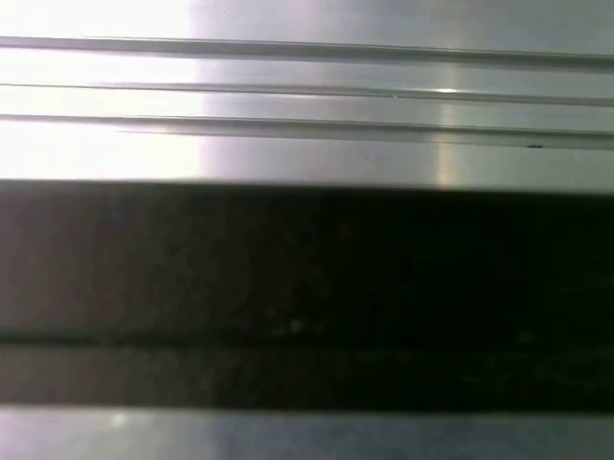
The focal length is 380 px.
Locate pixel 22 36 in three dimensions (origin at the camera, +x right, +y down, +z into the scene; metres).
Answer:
(-0.144, -0.100, 0.191)

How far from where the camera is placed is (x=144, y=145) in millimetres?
192

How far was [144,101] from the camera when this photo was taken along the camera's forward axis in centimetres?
19.3

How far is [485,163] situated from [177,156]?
0.155 metres

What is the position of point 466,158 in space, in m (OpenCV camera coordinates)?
(0.082, -0.038, 0.192)

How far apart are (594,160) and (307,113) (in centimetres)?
14.9

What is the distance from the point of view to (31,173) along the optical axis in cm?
18.8

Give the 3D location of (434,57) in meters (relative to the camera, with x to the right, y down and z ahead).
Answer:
(0.066, -0.090, 0.192)

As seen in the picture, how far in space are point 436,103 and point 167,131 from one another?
0.139 metres

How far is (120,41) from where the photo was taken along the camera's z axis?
19.1cm

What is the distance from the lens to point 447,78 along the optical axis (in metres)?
0.193

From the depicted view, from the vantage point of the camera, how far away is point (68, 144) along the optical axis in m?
0.191

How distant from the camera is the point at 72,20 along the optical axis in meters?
0.191

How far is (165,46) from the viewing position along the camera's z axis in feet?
0.627

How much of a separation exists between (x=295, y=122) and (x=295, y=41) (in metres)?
0.040

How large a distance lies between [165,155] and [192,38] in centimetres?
6.1

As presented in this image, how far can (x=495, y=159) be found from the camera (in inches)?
7.56

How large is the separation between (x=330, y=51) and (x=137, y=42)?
9.8 centimetres
